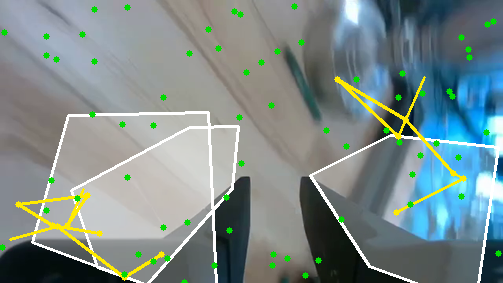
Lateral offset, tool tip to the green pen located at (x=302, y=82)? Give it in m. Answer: Right: 0.041m
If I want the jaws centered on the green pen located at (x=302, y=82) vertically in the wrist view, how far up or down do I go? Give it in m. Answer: Up: 0.021m
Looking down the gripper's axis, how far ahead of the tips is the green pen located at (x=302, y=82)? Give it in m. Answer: 0.173m
